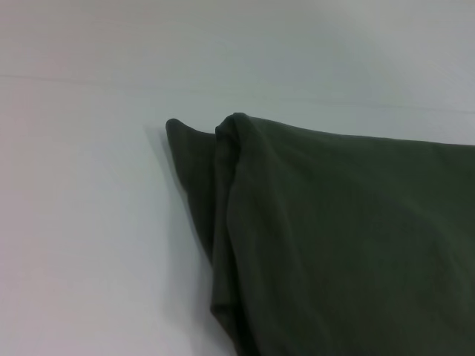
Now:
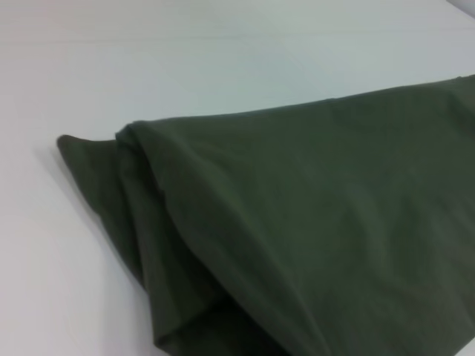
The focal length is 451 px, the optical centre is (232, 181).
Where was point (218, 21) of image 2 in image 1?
[365, 85]
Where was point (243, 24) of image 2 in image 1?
[390, 91]
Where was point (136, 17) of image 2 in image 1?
[284, 72]
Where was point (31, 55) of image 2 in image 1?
[184, 101]
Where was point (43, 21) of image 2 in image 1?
[197, 68]
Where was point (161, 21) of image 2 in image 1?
[308, 79]
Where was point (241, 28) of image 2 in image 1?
[389, 95]
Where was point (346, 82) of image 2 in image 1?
out of view
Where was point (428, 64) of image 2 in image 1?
out of view
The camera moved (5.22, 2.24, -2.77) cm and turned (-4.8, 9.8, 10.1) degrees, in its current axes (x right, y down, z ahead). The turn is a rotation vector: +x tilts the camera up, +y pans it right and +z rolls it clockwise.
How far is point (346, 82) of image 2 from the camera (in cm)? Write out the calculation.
In image 1: out of view, so can't triangulate
Depth ~ 51.1 cm
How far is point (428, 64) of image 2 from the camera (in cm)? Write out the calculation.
In image 1: out of view, so can't triangulate
Depth ~ 63.4 cm
